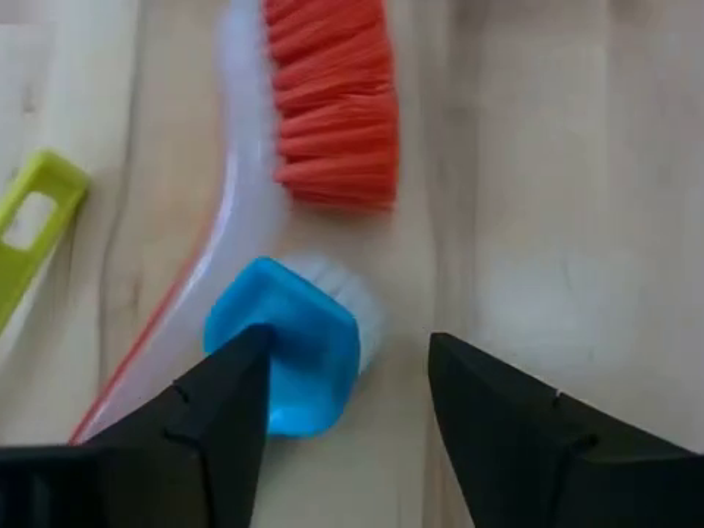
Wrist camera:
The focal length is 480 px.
Find the distance between the pink brush seen at (333,103) and the camera. A rough figure will do. 13 cm.
Straight-line distance, the pink brush seen at (333,103) to the surface at (650,409)? A rough figure will do. 12 cm.
does the surface at (650,409) exceed 9 cm in distance from the camera
Yes or no? Yes.
How much distance lies between the surface at (547,358) and the surface at (489,459), point to point? A rough figure will do. 7 cm.
